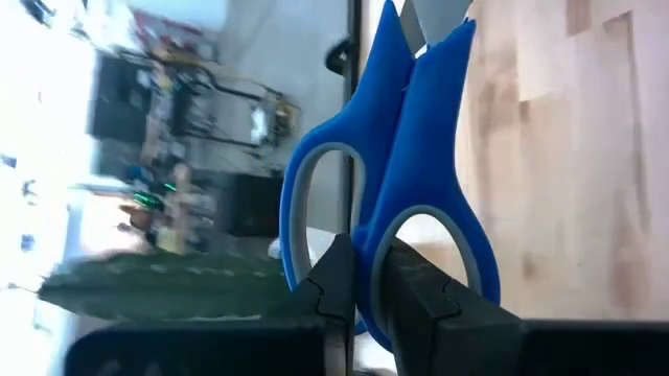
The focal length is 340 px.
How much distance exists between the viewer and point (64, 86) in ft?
10.70

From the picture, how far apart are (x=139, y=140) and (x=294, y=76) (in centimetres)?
149.9

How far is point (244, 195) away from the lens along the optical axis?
94.10 inches

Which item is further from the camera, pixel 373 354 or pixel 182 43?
pixel 182 43

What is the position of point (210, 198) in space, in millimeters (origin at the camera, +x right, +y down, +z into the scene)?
(-1054, 64, 2807)

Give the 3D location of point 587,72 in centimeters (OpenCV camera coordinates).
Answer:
(20.6, -9.8, 27.5)

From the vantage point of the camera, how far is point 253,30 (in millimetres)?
4194

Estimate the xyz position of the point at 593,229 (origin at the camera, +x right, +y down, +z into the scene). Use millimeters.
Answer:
(197, 29, 258)

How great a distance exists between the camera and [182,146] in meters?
3.24

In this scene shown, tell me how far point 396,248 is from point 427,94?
42 millimetres

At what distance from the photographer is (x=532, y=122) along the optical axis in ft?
1.01

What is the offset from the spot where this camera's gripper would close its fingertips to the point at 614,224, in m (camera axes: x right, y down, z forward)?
(0.194, 0.005, 0.138)

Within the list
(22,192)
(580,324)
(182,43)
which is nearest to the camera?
(580,324)

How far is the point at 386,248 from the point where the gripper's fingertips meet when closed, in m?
0.02

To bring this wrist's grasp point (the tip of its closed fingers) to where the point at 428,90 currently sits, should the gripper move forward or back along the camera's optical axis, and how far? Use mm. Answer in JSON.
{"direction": "back", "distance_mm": 22}

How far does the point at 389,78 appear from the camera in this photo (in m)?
0.09

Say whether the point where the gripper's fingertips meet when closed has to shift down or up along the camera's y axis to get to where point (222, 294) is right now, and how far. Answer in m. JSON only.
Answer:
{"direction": "down", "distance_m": 0.079}

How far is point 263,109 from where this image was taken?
10.777 feet

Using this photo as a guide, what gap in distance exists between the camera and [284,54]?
134.74 inches

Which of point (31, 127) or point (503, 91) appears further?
point (31, 127)

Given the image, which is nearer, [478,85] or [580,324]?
[580,324]

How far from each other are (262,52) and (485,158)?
4012 millimetres

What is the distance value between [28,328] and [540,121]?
3813 mm

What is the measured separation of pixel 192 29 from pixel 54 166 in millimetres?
2146

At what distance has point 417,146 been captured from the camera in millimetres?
89

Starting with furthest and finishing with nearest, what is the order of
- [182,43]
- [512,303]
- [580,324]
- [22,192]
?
[182,43] > [22,192] > [512,303] > [580,324]

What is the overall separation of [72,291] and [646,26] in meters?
0.49
